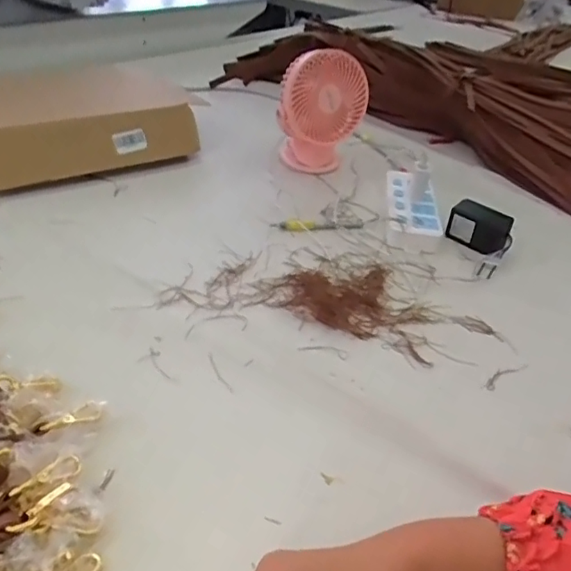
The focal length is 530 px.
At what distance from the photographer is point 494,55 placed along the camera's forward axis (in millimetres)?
1465

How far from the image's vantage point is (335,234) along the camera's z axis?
71.6cm

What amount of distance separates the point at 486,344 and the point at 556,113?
0.56 m

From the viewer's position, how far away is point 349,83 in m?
0.81

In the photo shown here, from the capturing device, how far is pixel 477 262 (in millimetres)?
698

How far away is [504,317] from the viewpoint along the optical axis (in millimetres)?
593

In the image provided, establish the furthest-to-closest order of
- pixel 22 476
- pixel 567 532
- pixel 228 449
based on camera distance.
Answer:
pixel 228 449
pixel 22 476
pixel 567 532

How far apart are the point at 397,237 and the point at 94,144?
1.452ft

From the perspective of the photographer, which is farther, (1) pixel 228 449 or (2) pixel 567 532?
(1) pixel 228 449

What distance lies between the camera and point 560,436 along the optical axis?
1.560 feet

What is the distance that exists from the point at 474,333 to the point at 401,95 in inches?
23.82

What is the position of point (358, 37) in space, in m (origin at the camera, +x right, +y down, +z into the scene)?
(0.142, -0.484, 1.045)

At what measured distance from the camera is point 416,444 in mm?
452

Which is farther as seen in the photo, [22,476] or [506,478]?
[506,478]

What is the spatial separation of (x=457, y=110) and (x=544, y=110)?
0.472 ft

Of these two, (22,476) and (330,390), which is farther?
(330,390)

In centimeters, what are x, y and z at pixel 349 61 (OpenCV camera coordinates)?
(9.3, -32.3, 77.2)

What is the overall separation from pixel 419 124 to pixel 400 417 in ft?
2.45

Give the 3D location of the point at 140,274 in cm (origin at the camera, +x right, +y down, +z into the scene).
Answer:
(-16.3, -1.2, 60.1)

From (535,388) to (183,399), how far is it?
1.104 feet

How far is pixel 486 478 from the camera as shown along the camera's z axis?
0.43 meters

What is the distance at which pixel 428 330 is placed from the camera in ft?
1.89

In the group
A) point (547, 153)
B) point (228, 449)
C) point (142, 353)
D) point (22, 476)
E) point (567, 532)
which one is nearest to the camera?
point (567, 532)
